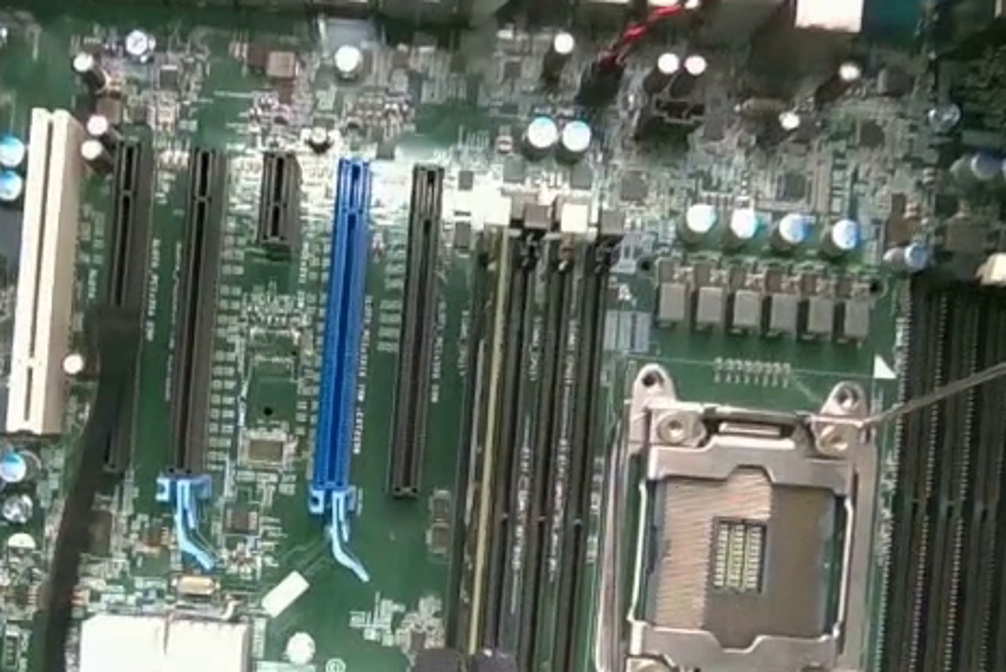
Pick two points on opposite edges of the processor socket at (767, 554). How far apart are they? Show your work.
Physical span ~ 7.6 cm
Edges: (605, 544), (867, 561)
Apparent span = sqrt((867 - 605)**2 + (561 - 544)**2) = 263 px
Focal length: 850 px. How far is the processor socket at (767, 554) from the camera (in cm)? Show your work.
Depth = focal length * physical span / apparent span = 850 * 7.6 / 263 = 24.6 cm
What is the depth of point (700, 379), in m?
0.241
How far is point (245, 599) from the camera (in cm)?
24.0
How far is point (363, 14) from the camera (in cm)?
23.8
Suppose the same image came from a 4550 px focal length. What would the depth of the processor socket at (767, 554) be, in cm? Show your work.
Depth = focal length * physical span / apparent span = 4550 * 7.6 / 263 = 131.5 cm
